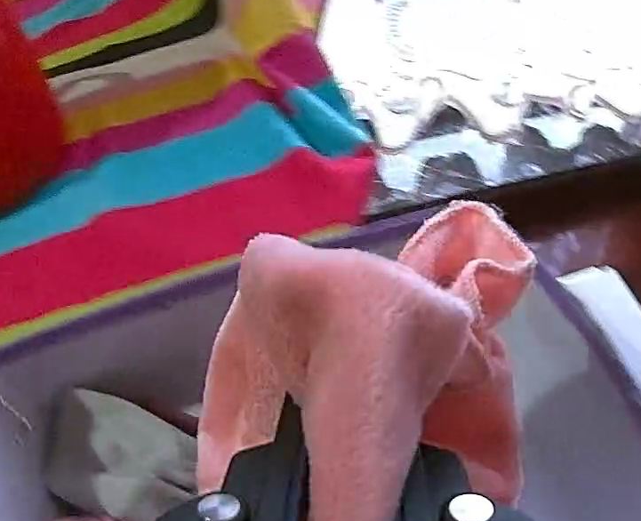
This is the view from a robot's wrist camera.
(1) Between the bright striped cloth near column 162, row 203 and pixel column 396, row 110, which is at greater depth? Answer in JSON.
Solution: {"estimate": "pixel column 396, row 110"}
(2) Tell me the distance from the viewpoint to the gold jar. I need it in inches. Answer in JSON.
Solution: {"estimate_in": null}
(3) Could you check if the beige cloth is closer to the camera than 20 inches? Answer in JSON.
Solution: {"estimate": true}
